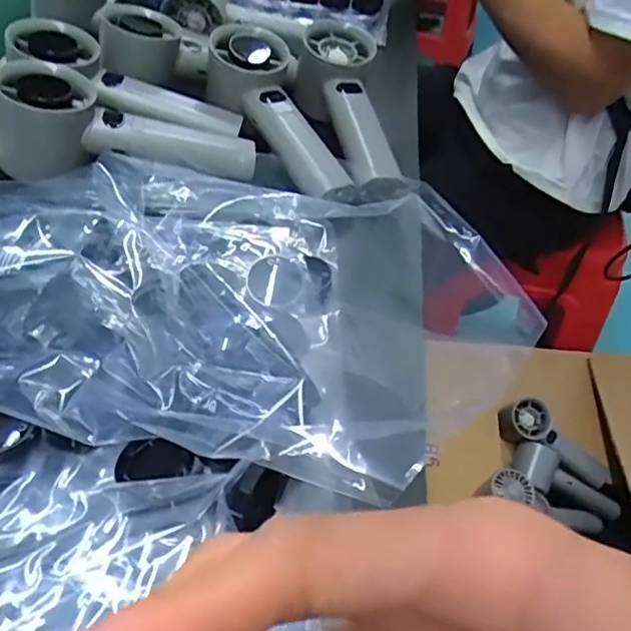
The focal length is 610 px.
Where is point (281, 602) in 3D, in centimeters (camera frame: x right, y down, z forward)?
(-0.6, 4.9, 10.3)

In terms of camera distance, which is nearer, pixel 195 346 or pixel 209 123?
pixel 195 346

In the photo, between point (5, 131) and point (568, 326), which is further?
point (568, 326)

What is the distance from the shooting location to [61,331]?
0.900 feet

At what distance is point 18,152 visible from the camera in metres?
0.37

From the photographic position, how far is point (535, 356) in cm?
90.3

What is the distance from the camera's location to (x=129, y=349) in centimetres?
26.2

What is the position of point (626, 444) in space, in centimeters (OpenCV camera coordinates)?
(54.5, 22.5, 106.2)

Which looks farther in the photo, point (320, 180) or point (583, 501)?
point (583, 501)

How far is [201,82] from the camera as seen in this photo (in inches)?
18.28

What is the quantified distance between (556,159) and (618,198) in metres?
0.13

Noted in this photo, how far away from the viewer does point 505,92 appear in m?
0.80

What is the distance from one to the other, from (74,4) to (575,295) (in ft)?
2.25

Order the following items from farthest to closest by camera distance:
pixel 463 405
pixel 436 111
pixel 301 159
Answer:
pixel 463 405 > pixel 436 111 > pixel 301 159

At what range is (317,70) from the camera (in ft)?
1.48

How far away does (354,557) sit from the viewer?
0.11 m

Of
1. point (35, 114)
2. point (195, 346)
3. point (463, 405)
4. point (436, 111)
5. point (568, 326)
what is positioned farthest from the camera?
point (463, 405)

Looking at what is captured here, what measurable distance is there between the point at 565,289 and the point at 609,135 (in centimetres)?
21.7

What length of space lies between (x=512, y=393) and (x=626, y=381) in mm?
182

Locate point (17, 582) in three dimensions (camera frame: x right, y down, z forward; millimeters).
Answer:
(-106, 95, 215)

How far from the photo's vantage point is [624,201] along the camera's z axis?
2.671 ft

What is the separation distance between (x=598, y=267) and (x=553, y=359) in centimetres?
16.5

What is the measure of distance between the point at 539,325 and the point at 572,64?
345mm
